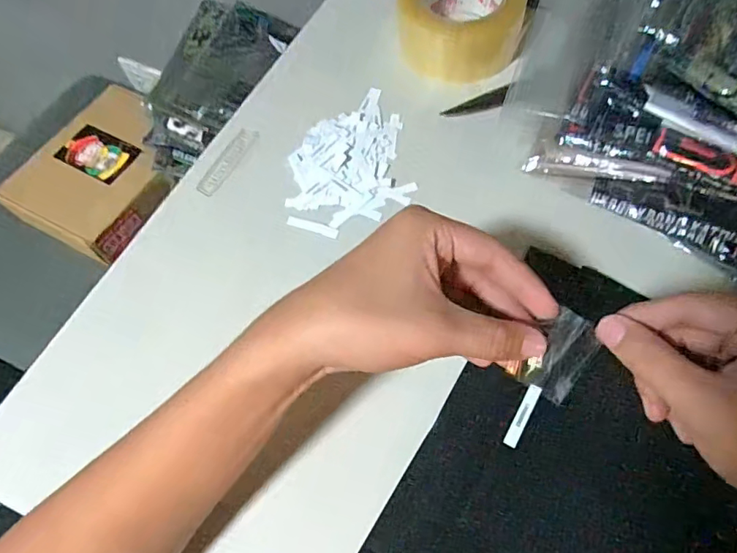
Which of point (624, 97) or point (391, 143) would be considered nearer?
point (624, 97)

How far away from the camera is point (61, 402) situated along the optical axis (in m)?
0.389

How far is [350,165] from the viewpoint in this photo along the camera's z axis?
44.6 cm

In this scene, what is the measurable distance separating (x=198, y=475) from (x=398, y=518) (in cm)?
12.1

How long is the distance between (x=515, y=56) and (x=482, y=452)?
0.357 m

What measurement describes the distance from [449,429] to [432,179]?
216 mm

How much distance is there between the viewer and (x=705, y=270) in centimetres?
37.7

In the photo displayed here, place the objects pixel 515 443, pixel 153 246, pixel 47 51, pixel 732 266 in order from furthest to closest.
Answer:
pixel 47 51 > pixel 153 246 > pixel 732 266 > pixel 515 443

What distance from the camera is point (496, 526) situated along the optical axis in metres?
0.297

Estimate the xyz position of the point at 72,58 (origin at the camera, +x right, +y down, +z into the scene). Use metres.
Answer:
(-0.936, -0.688, 1.788)

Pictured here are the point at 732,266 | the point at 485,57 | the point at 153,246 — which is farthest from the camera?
the point at 485,57

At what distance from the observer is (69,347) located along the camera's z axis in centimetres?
39.7

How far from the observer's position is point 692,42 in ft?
0.956

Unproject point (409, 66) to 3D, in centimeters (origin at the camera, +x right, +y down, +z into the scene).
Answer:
(4.1, -19.6, 49.7)

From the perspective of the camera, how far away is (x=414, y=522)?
11.84 inches

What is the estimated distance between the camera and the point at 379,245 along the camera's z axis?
0.843 ft

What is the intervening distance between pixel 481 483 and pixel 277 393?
0.477 feet

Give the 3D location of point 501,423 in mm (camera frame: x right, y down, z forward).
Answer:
(88, 96, 322)

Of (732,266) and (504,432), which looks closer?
(504,432)

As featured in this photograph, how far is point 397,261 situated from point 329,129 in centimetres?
25.3

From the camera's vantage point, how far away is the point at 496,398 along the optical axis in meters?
0.330

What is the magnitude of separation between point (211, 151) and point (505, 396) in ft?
1.071
